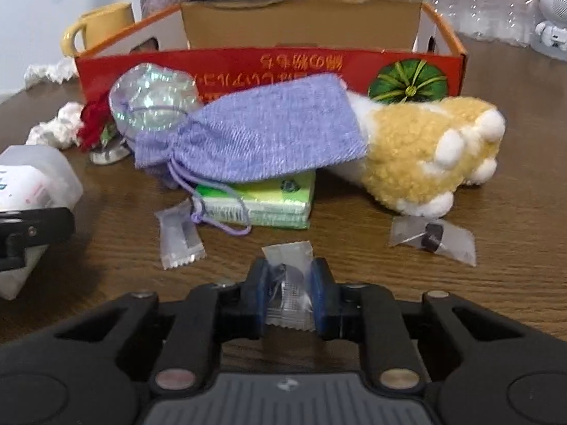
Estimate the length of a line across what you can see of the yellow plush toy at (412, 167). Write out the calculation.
True size ~ 6.3 cm
Endpoints: (402, 213), (427, 103)
Apparent size = sqrt((427 - 402)**2 + (213 - 103)**2) = 113 px
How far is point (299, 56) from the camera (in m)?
0.26
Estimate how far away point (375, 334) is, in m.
0.07
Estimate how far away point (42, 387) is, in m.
0.04
